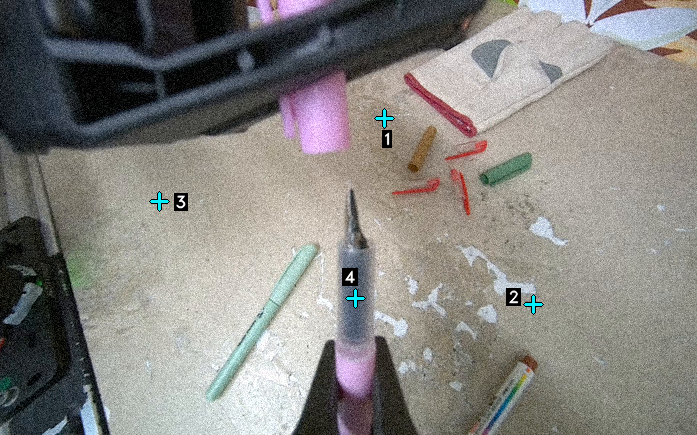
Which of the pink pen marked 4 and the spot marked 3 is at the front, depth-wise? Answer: pink pen marked 4
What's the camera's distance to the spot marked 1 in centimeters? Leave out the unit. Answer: 31.4
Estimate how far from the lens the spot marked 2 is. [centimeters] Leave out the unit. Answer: 20.3
